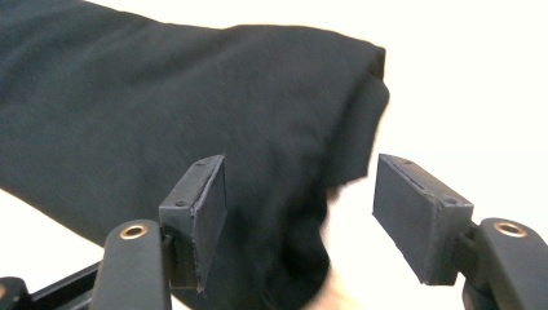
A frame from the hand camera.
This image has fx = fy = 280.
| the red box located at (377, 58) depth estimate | Not in view. |
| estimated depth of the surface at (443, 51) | 215 mm. |
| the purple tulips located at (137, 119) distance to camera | Purple tulips not found. |
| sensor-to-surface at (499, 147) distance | 168 mm. |
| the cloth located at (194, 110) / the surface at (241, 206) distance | 74 mm. |
